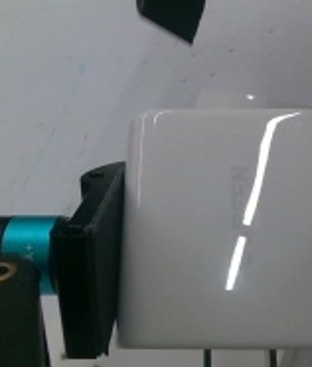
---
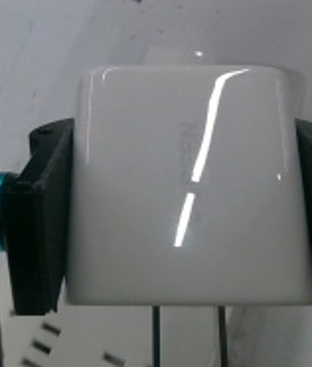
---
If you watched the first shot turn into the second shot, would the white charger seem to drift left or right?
left
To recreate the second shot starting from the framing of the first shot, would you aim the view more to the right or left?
right
